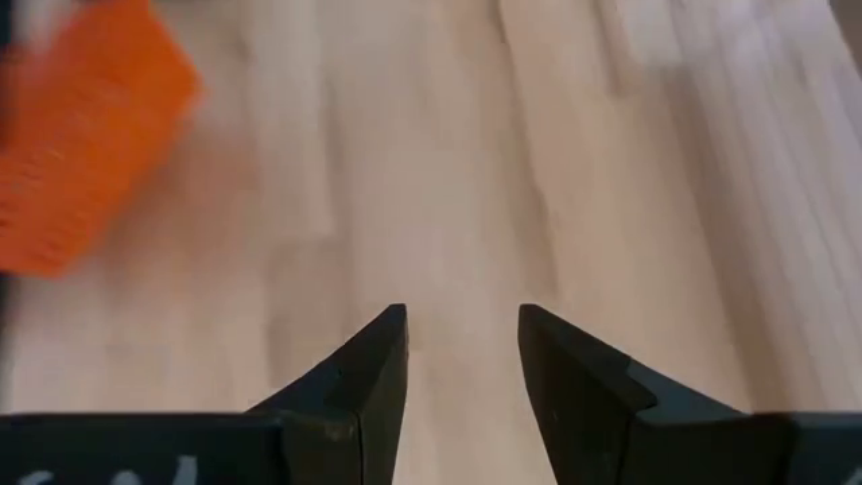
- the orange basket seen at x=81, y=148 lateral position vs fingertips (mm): left by 198
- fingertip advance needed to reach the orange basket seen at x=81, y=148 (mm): 142
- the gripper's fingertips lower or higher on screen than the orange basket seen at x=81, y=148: lower
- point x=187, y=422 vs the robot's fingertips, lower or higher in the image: lower
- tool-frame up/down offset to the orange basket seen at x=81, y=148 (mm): up by 22
